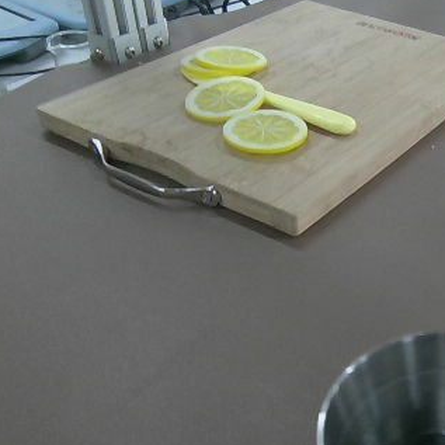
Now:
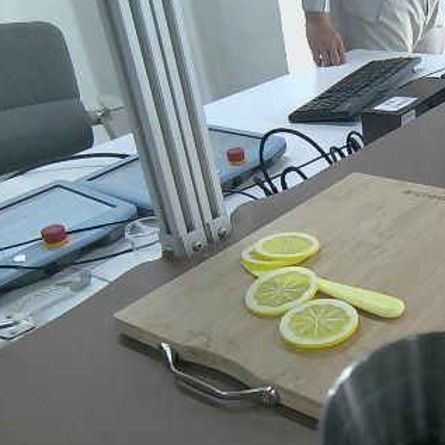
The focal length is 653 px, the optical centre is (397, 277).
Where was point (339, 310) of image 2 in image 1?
[287, 121]
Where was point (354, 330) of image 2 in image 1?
[303, 141]
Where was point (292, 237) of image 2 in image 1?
[237, 51]
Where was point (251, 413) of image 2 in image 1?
[191, 212]
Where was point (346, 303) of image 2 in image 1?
[294, 116]
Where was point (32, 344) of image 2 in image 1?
out of view
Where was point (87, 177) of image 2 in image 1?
out of view
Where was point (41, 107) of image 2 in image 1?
out of view
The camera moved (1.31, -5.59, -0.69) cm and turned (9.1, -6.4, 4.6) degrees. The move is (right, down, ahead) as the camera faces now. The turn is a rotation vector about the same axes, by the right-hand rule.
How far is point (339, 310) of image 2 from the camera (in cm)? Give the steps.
Match in image 1: (287, 121)
Lens distortion: small
Corrected for the turn = (287, 121) rotated by (-9.1, 6.4, -4.6) degrees = (355, 235)
Parallax in y = 235 - 310 = -75 px
Pixels from centre = 235 - 277 = -42 px
Depth = (focal length × move down - pixels from centre × move ahead) / parallax = (653 × (-5.59) - (-42) × (-0.69)) / (-75) = (-3650.27 - 28.98) / (-75) = -3679.25 / (-75) = 49.1 cm
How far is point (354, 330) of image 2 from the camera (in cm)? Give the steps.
Match in image 1: (303, 141)
Lens distortion: small
Corrected for the turn = (303, 141) rotated by (-9.1, 6.4, -4.6) degrees = (372, 252)
Parallax in y = 252 - 330 = -78 px
Pixels from centre = 252 - 277 = -25 px
Depth = (focal length × move down - pixels from centre × move ahead) / parallax = (653 × (-5.59) - (-25) × (-0.69)) / (-78) = (-3650.27 - 17.25) / (-78) = -3667.52 / (-78) = 47.0 cm
